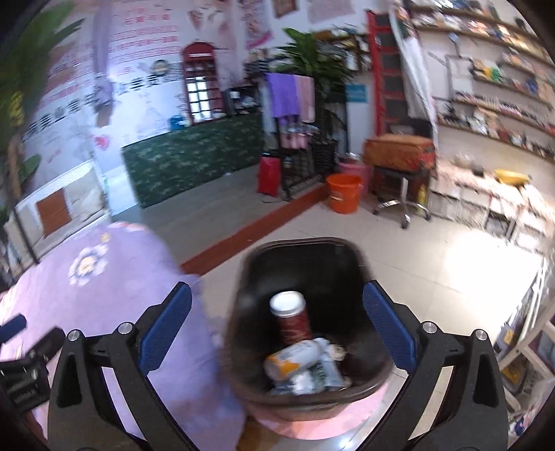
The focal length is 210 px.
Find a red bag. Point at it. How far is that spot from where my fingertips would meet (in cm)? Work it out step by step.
Where the fingertips would meet: at (281, 284), depth ≈ 12.9 cm
Red bag: at (269, 175), depth ≈ 179.5 cm
Forward = object depth − fingertip depth = 179.5 − 12.9 = 166.6 cm
Right of the fingertips ≈ -8.6 cm
Down from the fingertips ≈ -45.8 cm
Straight-line distance = √(forward² + right² + down²) = √(166.6² + (-8.6)² + (-45.8)²) = 173.0 cm
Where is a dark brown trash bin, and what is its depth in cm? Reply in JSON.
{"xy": [257, 274], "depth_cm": 39.2}
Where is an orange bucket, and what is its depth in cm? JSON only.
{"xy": [343, 196], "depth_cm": 161.7}
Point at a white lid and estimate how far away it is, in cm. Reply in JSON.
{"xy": [287, 301], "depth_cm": 41.3}
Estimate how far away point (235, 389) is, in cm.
16.6
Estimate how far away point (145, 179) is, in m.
2.002
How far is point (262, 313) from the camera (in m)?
0.408
